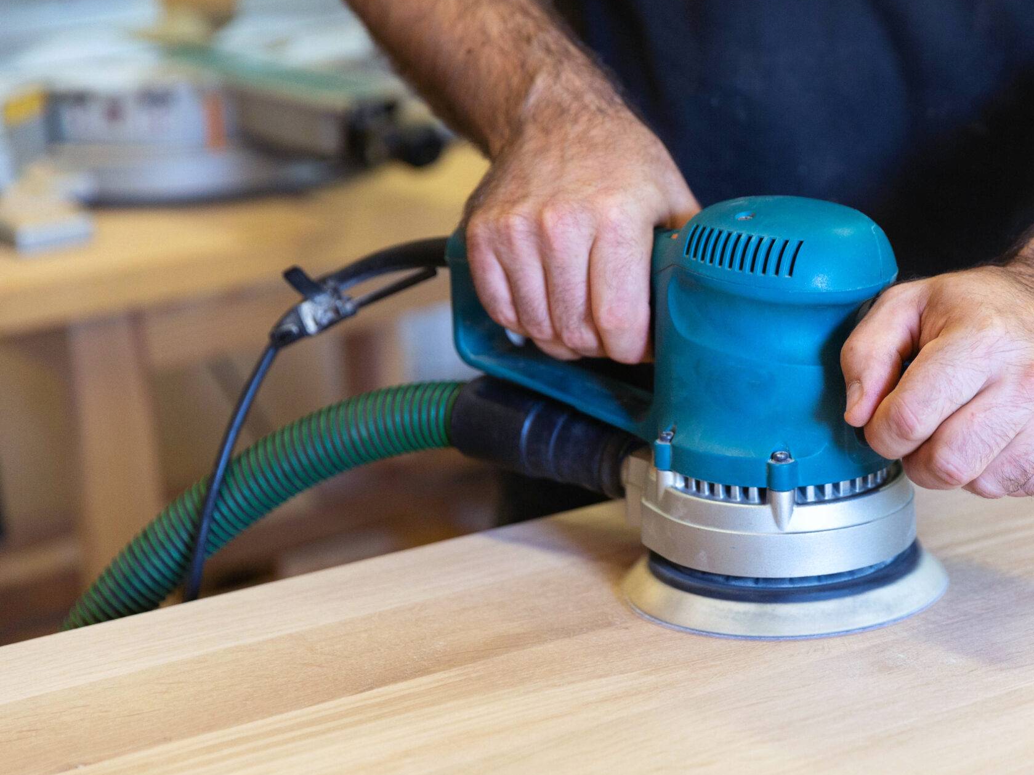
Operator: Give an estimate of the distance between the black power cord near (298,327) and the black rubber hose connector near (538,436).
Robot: 154 millimeters
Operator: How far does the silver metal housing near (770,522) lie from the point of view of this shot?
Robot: 1031 millimeters
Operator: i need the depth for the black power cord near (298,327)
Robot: 1189 millimeters
